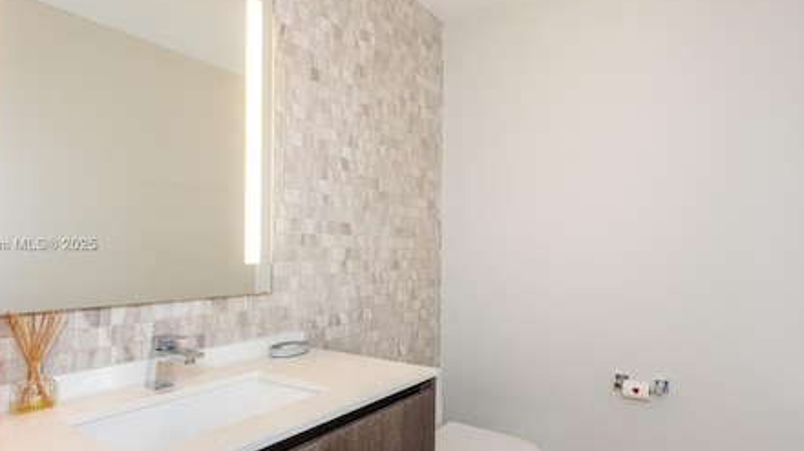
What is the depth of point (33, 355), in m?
1.05
